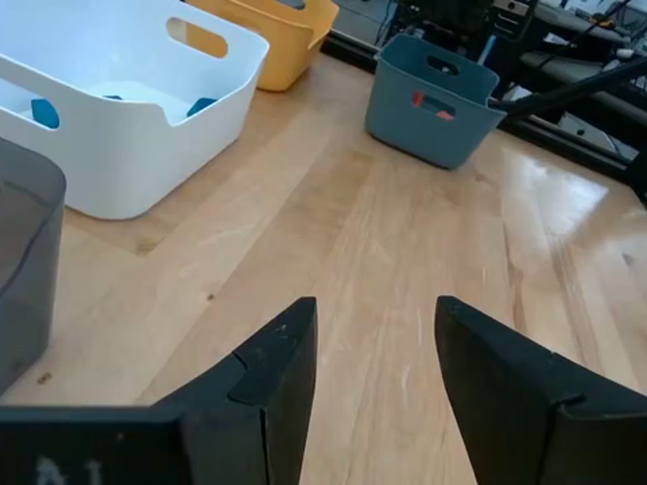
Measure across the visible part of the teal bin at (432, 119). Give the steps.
Physical span ~ 12.7 cm
Edges: (375, 78), (491, 129)
Span in pixels = sqrt((491 - 375)**2 + (129 - 78)**2) = 127 px
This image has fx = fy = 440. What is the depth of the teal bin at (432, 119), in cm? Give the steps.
Depth = focal length * physical span / span in pixels = 440 * 12.7 / 127 = 44.0 cm
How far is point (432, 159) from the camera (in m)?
0.47
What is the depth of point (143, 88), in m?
0.39
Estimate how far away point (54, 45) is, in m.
0.31
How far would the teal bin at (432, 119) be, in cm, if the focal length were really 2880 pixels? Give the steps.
Depth = focal length * physical span / span in pixels = 2880 * 12.7 / 127 = 288.0 cm
